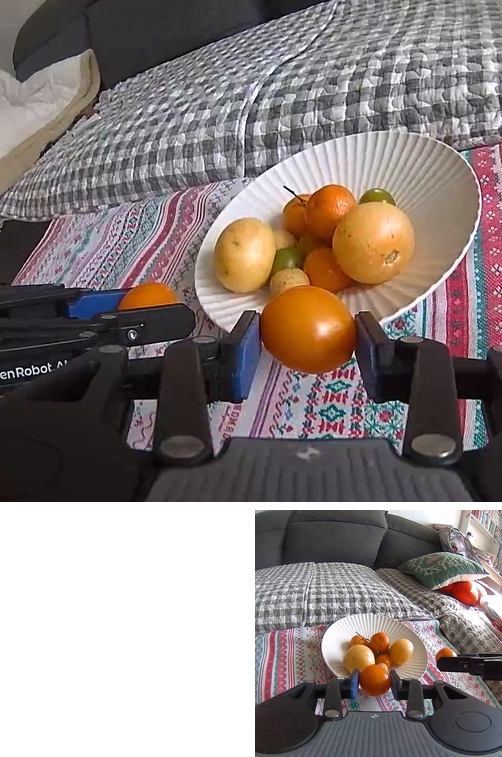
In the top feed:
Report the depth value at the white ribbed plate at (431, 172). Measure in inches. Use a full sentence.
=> From where the picture was taken, the white ribbed plate at (431, 172) is about 11.3 in away.
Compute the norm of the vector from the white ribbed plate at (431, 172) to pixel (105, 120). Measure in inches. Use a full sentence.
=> A straight line from the white ribbed plate at (431, 172) to pixel (105, 120) would be 28.7 in long.
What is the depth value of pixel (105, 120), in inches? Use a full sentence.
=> Judging by eye, pixel (105, 120) is 32.6 in from the camera.
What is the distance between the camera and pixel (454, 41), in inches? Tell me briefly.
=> The camera sees pixel (454, 41) at a depth of 14.8 in.
